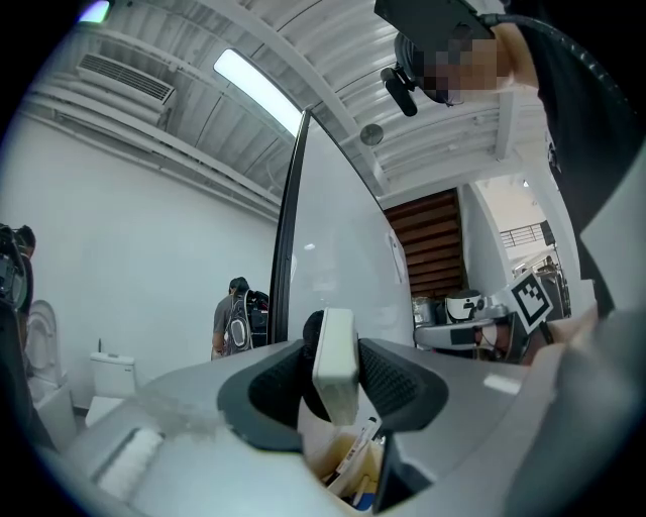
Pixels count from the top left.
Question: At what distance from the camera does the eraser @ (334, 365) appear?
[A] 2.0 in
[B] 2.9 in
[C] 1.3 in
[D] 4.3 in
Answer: B

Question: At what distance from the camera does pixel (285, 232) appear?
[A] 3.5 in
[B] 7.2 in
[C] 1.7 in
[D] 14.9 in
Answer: B

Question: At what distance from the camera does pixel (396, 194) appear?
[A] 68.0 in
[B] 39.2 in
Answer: A

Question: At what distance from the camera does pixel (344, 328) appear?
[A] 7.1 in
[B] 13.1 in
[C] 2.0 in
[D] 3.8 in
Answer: D

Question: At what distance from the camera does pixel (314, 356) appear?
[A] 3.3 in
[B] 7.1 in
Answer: A

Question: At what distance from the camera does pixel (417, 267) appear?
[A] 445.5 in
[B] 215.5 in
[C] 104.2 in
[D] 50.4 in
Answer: C

